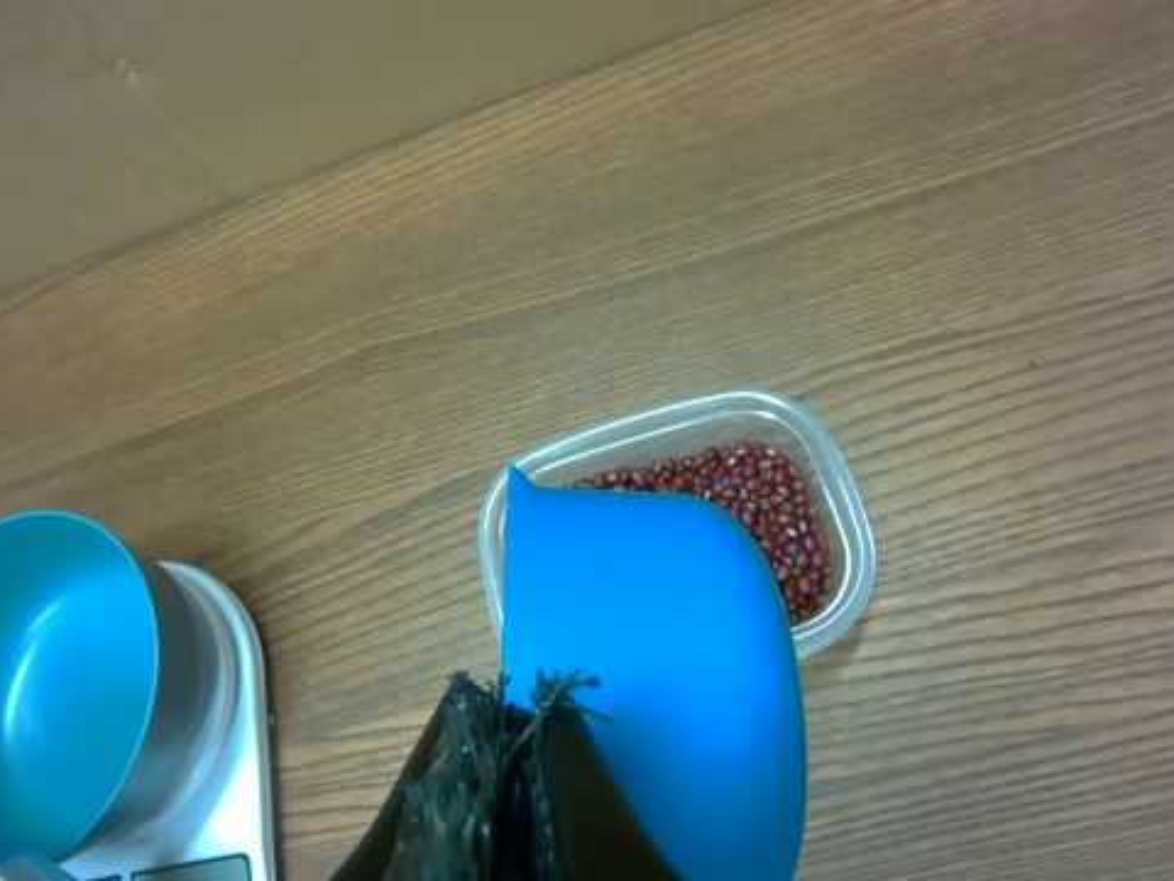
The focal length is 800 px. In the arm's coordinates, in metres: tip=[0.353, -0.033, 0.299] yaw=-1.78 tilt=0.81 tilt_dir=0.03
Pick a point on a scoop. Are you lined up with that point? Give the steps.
Scoop: pixel (678, 706)
Where the gripper would land if it went straight down: (688, 728)
Error right in the image ≈ 0.018 m
Error up in the image ≈ 0.003 m
Image right, in the arm's axes = (cos(yaw), sin(yaw)) = (cos(-1.78), sin(-1.78)) = (-0.208, -0.978)
Image up, in the arm's axes = (-sin(yaw), cos(yaw)) = (0.978, -0.208)
Move = error right · image right + error up · image up = 0.018 · (-0.208, -0.978) + 0.003 · (0.978, -0.208) = (-0.001, -0.018) m
New position = tip + move = (0.353, -0.033) + (-0.001, -0.018) = (0.352, -0.051) m
Distance to move = √((-0.001)² + (-0.018)²) = 0.018 m
Lined up (within 0.02 m)? 0.018 < 0.02, so yes
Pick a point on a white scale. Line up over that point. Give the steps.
White scale: pixel (206, 840)
Where the gripper would land if it went straight down: (688, 728)
Error right in the image ≈ -0.240 m
Error up in the image ≈ -0.055 m
Image right, in the arm's axes = (cos(yaw), sin(yaw)) = (cos(-1.78), sin(-1.78)) = (-0.208, -0.978)
Image up, in the arm's axes = (-sin(yaw), cos(yaw)) = (0.978, -0.208)
Move = error right · image right + error up · image up = -0.240 · (-0.208, -0.978) + (-0.055) · (0.978, -0.208) = (-0.004, 0.246) m
New position = tip + move = (0.353, -0.033) + (-0.004, 0.246) = (0.349, 0.213) m
Distance to move = √((-0.004)² + 0.246²) = 0.246 m
Lined up already (within 0.02 m)? 0.246 ≥ 0.02, so no
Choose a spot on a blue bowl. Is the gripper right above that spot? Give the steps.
Blue bowl: pixel (23, 698)
Where the gripper would land if it went straight down: (688, 728)
Error right in the image ≈ -0.352 m
Error up in the image ≈ 0.011 m
Image right, in the arm's axes = (cos(yaw), sin(yaw)) = (cos(-1.78), sin(-1.78)) = (-0.208, -0.978)
Image up, in the arm's axes = (-sin(yaw), cos(yaw)) = (0.978, -0.208)
Move = error right · image right + error up · image up = -0.352 · (-0.208, -0.978) + 0.011 · (0.978, -0.208) = (0.084, 0.342) m
New position = tip + move = (0.353, -0.033) + (0.084, 0.342) = (0.437, 0.309) m
Distance to move = √(0.084² + 0.342²) = 0.352 m
Lined up (within 0.02 m)? 0.352 ≥ 0.02, so no
